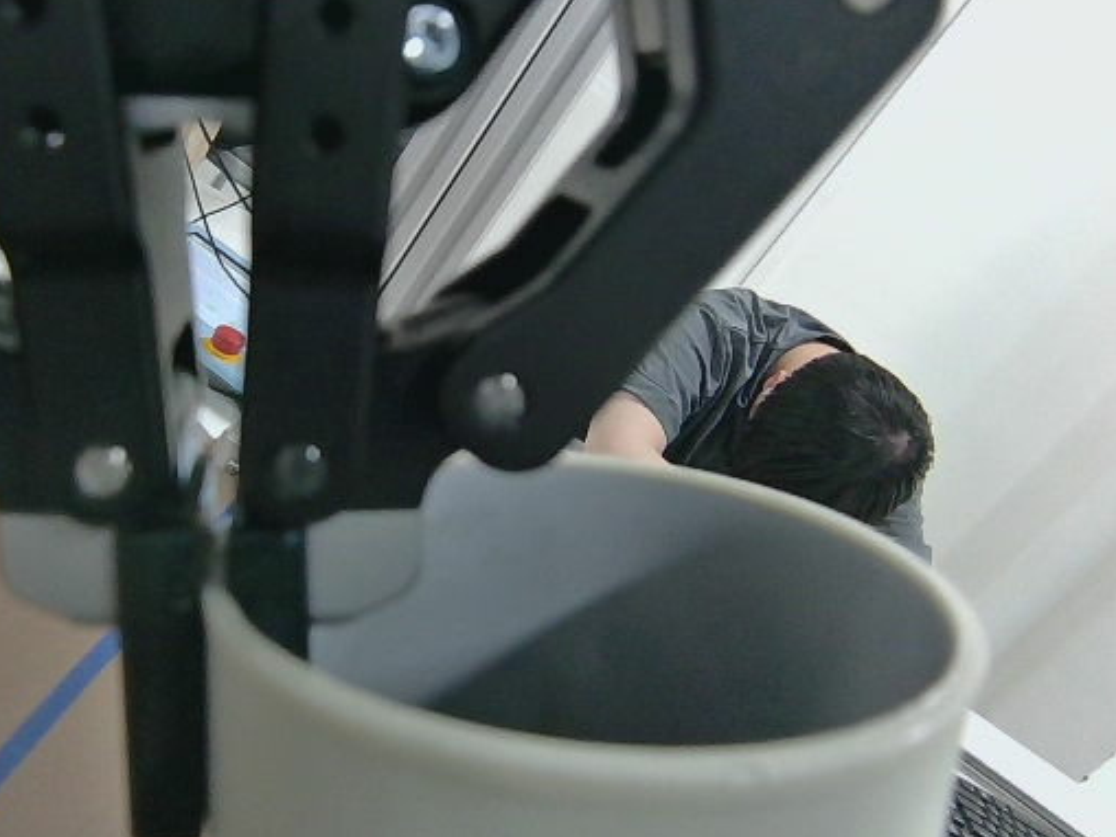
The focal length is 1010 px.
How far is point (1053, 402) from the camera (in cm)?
238.6
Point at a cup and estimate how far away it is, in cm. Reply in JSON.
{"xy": [641, 680], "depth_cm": 15.5}
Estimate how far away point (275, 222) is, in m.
0.091
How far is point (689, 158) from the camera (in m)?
0.090
